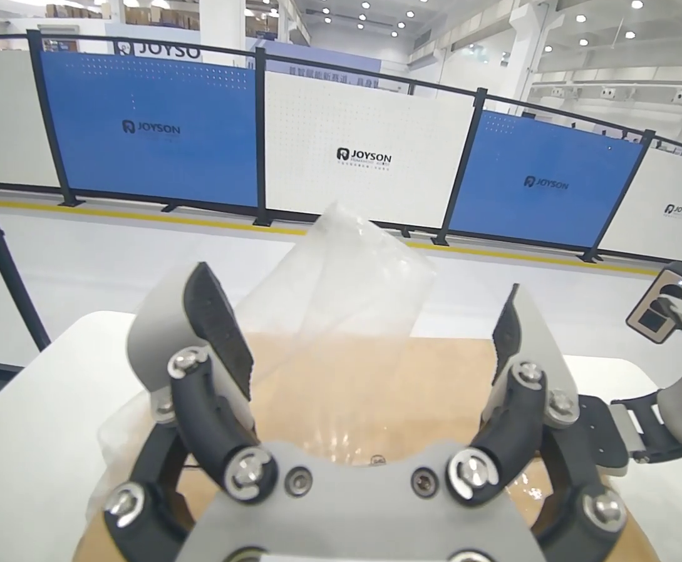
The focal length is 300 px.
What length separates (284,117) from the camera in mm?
2071

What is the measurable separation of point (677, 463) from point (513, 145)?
7.568ft

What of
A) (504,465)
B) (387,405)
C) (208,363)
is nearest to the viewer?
(504,465)

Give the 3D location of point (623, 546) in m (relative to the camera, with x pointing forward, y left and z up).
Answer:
(0.143, -0.160, -0.153)

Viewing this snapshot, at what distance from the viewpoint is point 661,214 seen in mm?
2241

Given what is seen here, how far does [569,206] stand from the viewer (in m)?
2.293

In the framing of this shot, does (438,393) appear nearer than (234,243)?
Yes

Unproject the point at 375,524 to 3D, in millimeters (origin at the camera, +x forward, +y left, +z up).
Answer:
(54, -6, -45)

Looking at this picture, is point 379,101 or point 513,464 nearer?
point 513,464

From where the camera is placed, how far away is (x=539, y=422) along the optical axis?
0.223 feet

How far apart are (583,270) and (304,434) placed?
2.944 metres

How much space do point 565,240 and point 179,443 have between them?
3.138m

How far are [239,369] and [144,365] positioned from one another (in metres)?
0.030

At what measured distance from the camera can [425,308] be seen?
1.715 metres

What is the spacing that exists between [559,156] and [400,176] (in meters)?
1.229

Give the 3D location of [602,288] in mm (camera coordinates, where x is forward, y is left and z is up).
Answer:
(2077, -1983, -65)

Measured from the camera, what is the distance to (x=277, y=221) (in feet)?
8.240

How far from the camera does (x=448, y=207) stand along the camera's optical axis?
7.781 feet

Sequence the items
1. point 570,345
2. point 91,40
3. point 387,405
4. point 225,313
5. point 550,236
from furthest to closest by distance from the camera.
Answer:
point 550,236, point 91,40, point 570,345, point 387,405, point 225,313

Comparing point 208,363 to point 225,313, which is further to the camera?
point 225,313

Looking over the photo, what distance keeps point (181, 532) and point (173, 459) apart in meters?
0.019

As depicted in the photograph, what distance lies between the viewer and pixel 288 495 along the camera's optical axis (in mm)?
59

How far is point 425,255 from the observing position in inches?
89.88
